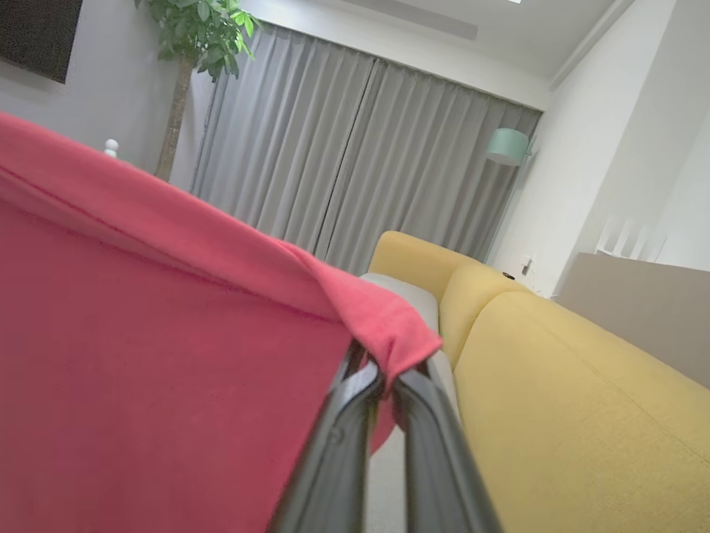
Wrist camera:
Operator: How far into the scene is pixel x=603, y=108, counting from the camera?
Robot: about 173 cm
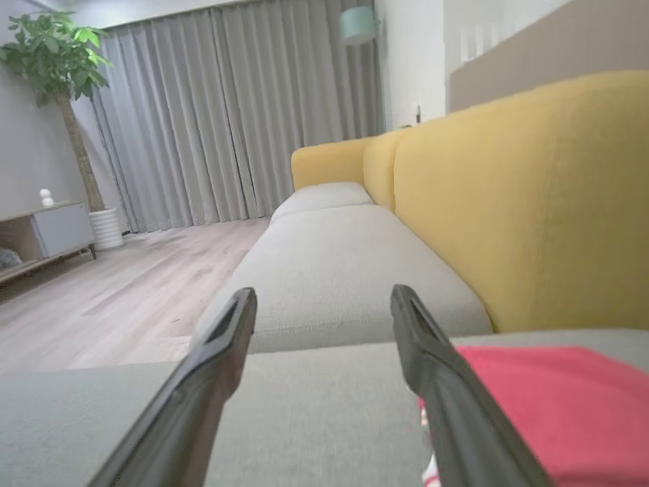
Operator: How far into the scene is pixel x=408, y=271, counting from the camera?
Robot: about 69 cm
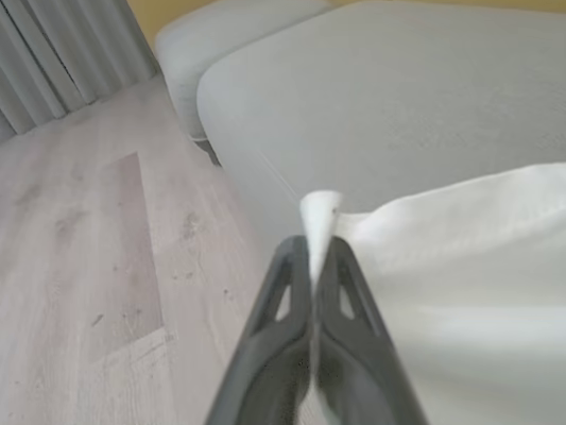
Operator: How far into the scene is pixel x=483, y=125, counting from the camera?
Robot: about 54 cm
